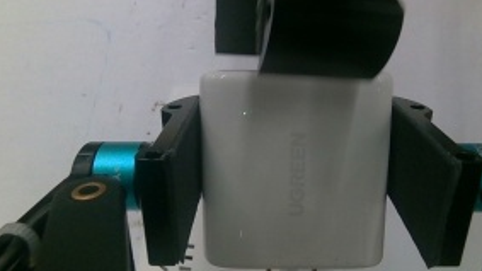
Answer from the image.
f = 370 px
Judging by the image, how wide do you think the white charger near <295, 140> is? I need it in inches. A rough figure will do.
Around 2 inches
